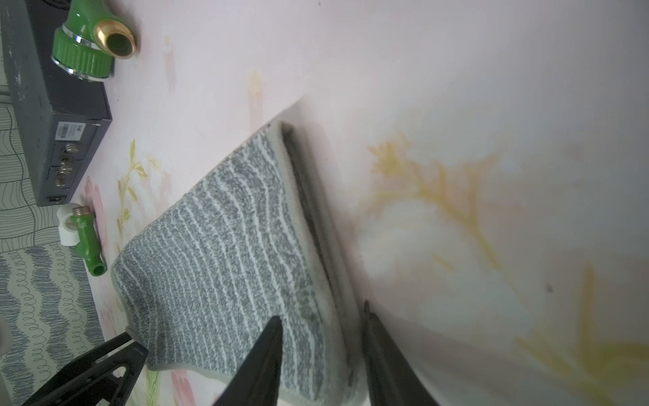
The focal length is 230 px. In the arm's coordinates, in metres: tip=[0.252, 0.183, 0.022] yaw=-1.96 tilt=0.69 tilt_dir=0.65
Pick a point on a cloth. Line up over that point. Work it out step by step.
Cloth: pixel (235, 260)
Where the gripper would land: (329, 323)
Offset right in the image ≈ -0.064 m
Offset up in the image ≈ 0.014 m
Image right, in the arm's axes = (cos(yaw), sin(yaw)) = (cos(-1.96), sin(-1.96)) = (-0.379, -0.925)
Image up, in the arm's axes = (-sin(yaw), cos(yaw)) = (0.925, -0.379)
Move = offset right × image right + offset up × image up = -0.064 × (-0.379, -0.925) + 0.014 × (0.925, -0.379) = (0.037, 0.054) m
Goal = tip + move = (0.252, 0.183) + (0.037, 0.054) = (0.289, 0.237) m
Length of the move = √(0.037² + 0.054²) = 0.065 m
Lined up before the move (within 0.02 m)? 0.065 ≥ 0.02, so no
